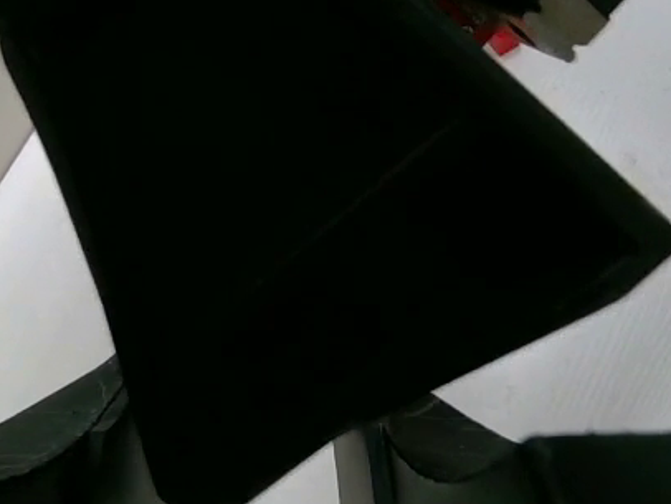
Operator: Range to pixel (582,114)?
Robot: 16.8 inches
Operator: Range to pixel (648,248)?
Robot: 2.5 inches
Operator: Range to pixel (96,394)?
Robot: 3.7 inches
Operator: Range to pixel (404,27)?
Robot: 2.6 inches
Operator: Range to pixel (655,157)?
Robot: 16.0 inches
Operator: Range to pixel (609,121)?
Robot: 16.6 inches
